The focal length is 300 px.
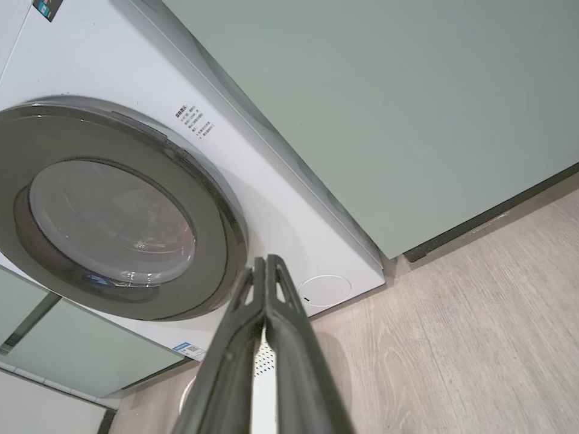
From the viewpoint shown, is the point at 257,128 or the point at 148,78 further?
the point at 257,128

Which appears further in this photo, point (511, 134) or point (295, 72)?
point (511, 134)

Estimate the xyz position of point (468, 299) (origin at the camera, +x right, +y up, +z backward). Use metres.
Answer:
(0.311, -0.146, -0.540)

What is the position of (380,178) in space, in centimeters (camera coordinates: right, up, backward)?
(14.0, 5.9, -47.4)

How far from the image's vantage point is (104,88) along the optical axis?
354 mm

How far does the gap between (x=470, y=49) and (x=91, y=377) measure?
1321 millimetres

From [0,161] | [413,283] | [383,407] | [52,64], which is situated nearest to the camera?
[52,64]

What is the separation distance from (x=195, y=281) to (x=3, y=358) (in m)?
0.89

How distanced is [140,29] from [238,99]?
139 millimetres

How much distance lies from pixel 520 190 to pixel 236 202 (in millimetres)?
463

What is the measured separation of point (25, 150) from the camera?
39.6cm

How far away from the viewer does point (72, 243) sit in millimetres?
557

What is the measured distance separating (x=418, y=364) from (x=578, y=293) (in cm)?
25.6

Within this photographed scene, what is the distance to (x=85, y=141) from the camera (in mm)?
385

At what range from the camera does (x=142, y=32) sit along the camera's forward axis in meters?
0.32

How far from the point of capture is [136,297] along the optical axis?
2.001ft

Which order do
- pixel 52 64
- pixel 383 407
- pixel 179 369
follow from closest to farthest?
pixel 52 64 → pixel 383 407 → pixel 179 369

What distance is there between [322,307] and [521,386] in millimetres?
365

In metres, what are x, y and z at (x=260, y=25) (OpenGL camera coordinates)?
(-0.033, 0.218, -0.332)

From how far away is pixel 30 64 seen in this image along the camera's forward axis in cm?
34.4

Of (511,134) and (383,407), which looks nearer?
(511,134)

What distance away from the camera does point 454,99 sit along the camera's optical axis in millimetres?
405

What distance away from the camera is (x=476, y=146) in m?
0.45
